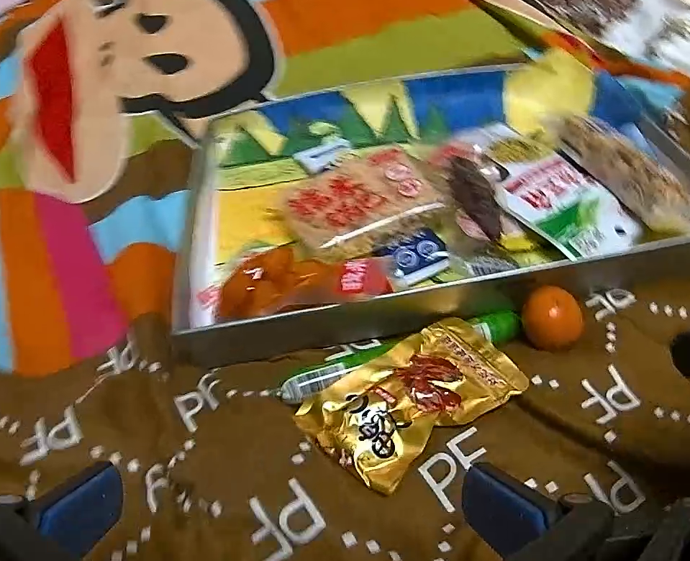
Input: Between the surface at 43,186 and the small orange at 551,316, which is nearer the lens?
Output: the small orange at 551,316
Input: What depth would a depth sensor at the camera report for the surface at 22,419?
Output: roughly 0.230 meters
Input: What's the depth of the surface at 322,327 in this frame?
Output: roughly 0.278 meters
Input: Quick one: depth of the green tube at 337,369?
Output: roughly 0.265 meters
